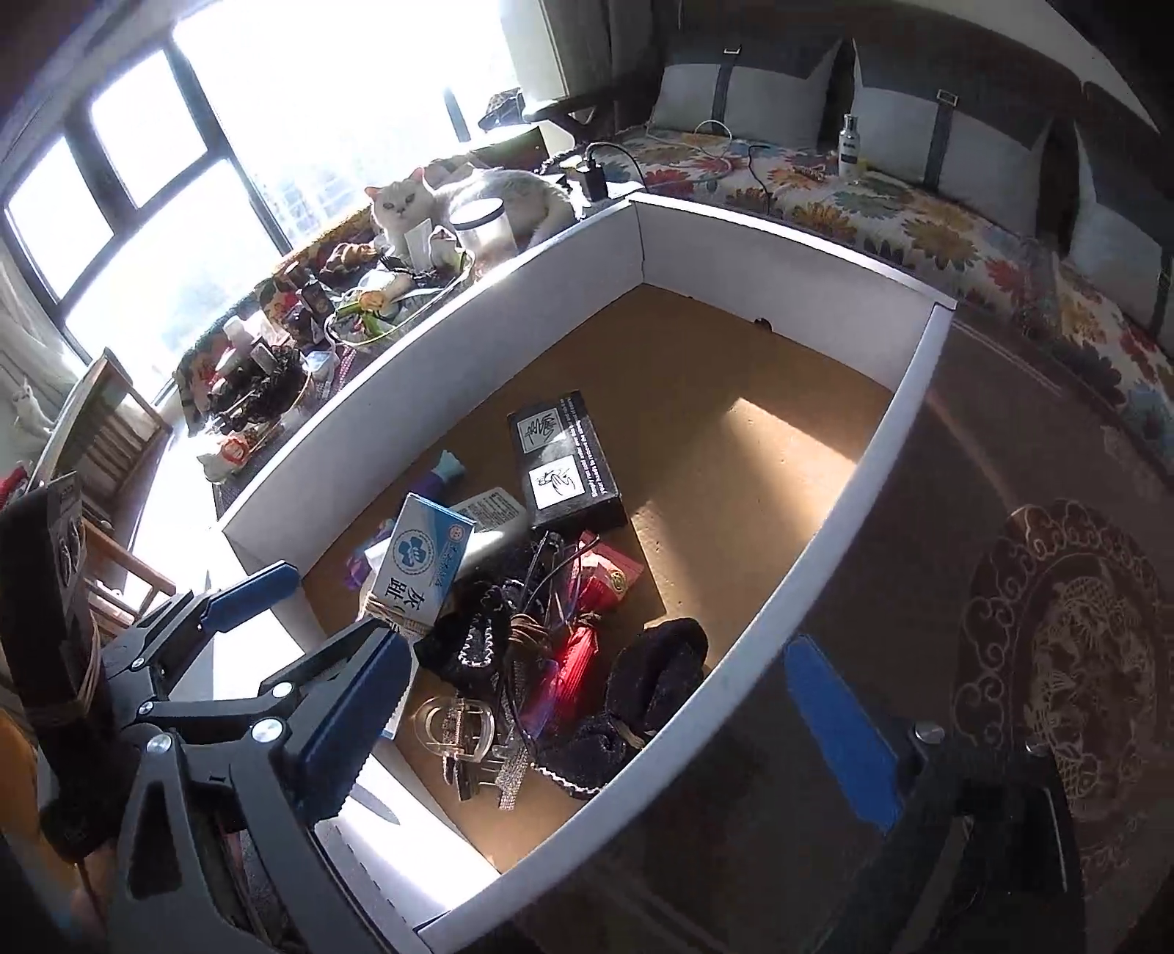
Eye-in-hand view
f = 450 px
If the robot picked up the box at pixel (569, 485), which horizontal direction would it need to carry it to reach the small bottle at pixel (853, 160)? right
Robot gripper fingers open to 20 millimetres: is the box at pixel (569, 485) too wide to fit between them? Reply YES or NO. YES.
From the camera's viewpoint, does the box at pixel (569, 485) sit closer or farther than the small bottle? closer
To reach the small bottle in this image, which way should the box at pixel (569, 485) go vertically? up
